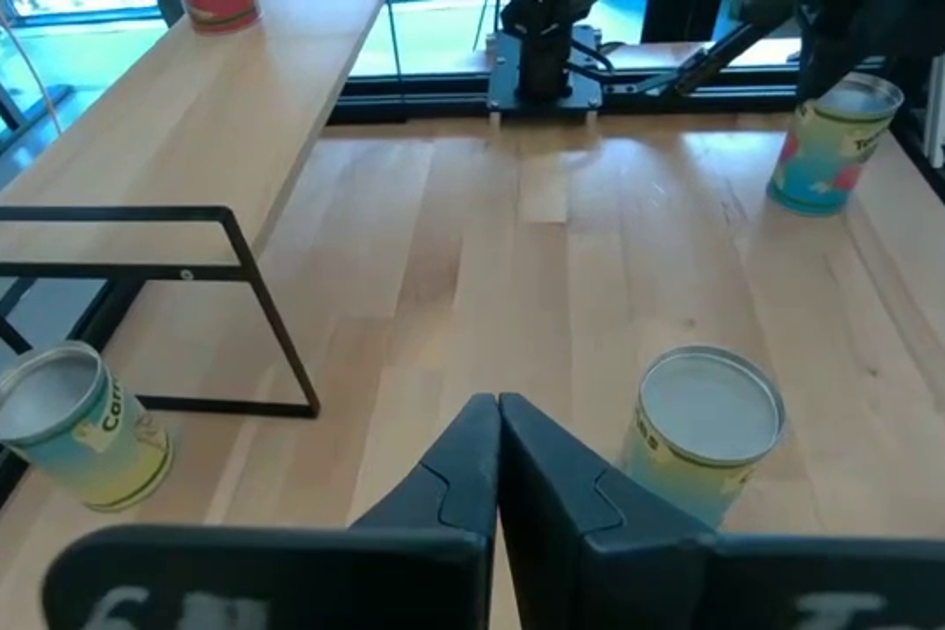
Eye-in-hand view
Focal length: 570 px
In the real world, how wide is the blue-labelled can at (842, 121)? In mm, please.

Best guess: 67 mm.

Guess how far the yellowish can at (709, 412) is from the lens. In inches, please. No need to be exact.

Around 11 in.

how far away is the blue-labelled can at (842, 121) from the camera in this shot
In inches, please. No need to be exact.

18 in.

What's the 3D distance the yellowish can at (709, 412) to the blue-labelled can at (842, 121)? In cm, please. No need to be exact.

32 cm

